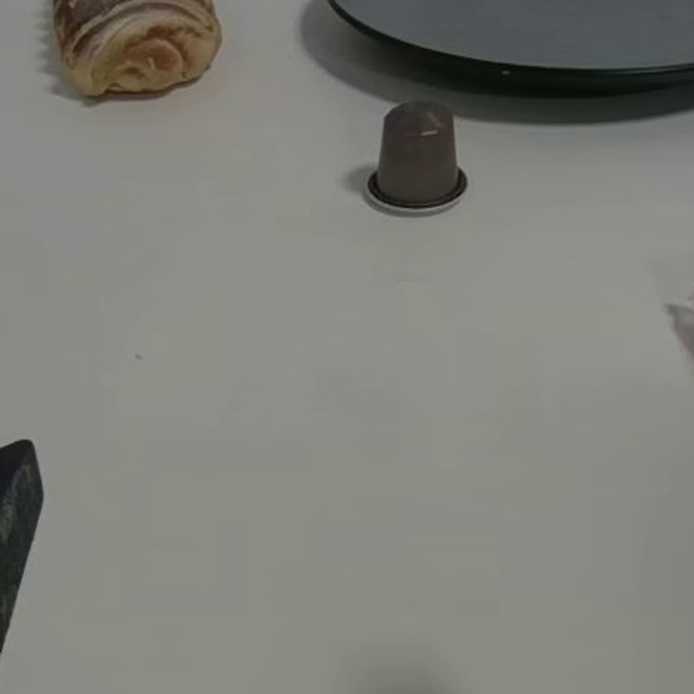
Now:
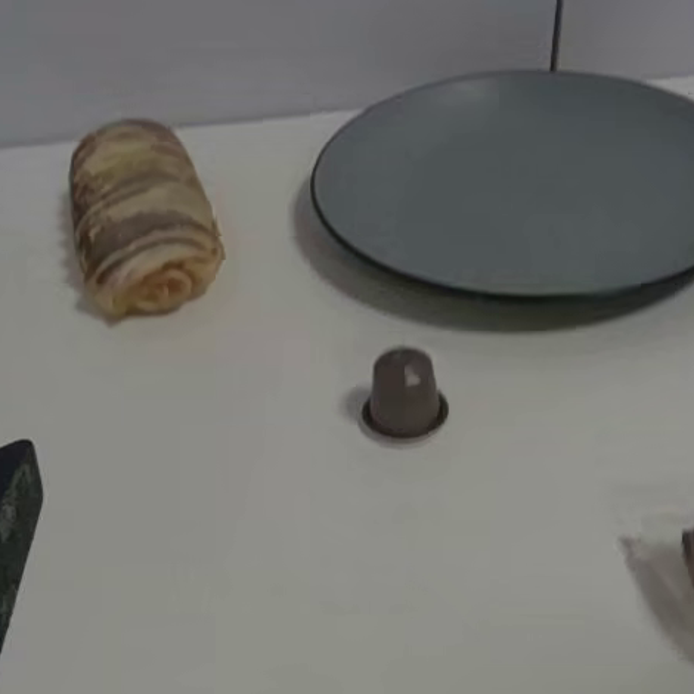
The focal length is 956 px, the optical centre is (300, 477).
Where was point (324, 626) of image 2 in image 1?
[313, 379]
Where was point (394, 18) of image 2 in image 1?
out of view
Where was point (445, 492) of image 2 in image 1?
[462, 259]
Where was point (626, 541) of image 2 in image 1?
[675, 308]
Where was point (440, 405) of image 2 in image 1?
[459, 176]
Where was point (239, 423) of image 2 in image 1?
[228, 192]
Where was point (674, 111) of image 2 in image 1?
out of view
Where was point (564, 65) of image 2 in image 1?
out of view
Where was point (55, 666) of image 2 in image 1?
out of view
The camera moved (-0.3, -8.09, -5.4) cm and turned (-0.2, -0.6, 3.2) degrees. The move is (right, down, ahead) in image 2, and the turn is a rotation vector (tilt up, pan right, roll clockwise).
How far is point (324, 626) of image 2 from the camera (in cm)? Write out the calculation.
Same point in image 1: (313, 379)
Lens distortion: small
Corrected for the turn = (313, 379) rotated by (0.2, 0.6, -3.2) degrees = (317, 375)
Disparity in y = 375 - 626 = -251 px
Pixels from centre = 375 - 477 = -102 px
Depth = (focal length * move down - pixels from centre * move ahead) / disparity = (956 * (-8.09) - (-102) * (-5.4)) / (-251) = (-7734.04 - 550.8) / (-251) = -8284.84 / (-251) = 33.0 cm
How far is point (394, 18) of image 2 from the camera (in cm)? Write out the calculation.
Same point in image 1: out of view, so can't triangulate
Depth: about 55.6 cm
